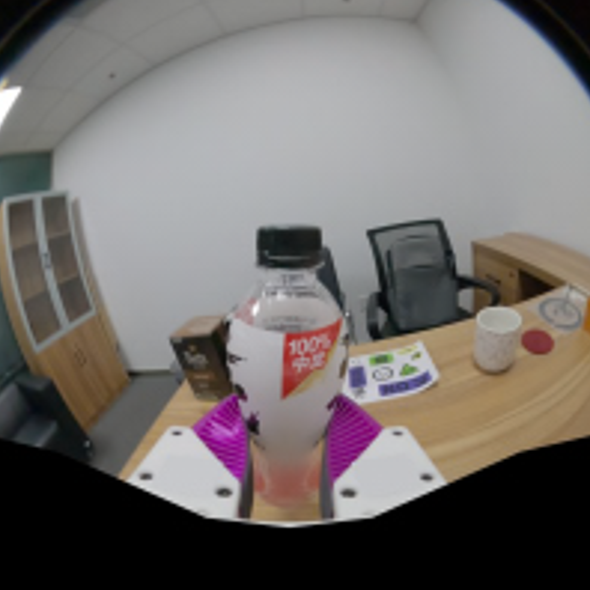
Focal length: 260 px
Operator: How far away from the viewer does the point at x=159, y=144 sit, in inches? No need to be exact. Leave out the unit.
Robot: 56
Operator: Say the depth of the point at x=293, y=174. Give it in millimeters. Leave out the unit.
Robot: 1444
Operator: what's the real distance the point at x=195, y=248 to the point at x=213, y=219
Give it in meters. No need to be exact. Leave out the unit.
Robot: 0.24
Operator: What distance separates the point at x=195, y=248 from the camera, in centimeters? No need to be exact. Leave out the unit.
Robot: 164
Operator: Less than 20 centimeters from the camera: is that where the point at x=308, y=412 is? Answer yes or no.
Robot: yes
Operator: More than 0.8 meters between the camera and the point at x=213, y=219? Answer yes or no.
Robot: yes
